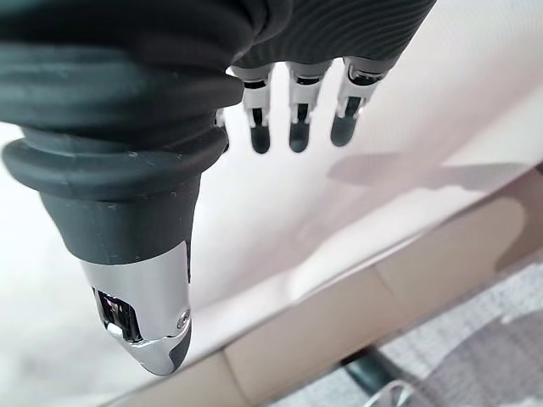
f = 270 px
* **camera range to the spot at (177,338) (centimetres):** 8
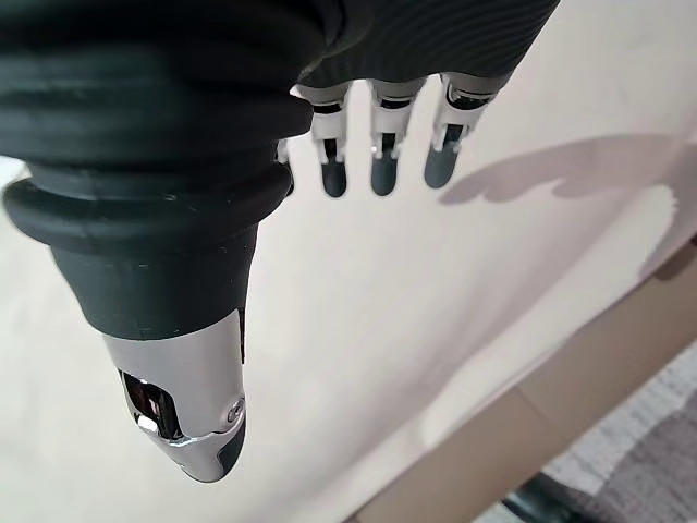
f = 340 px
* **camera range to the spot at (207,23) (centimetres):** 4
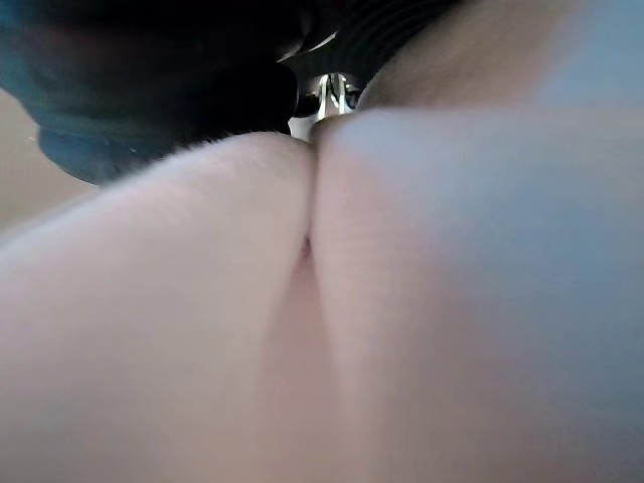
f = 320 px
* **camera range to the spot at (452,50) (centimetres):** 5
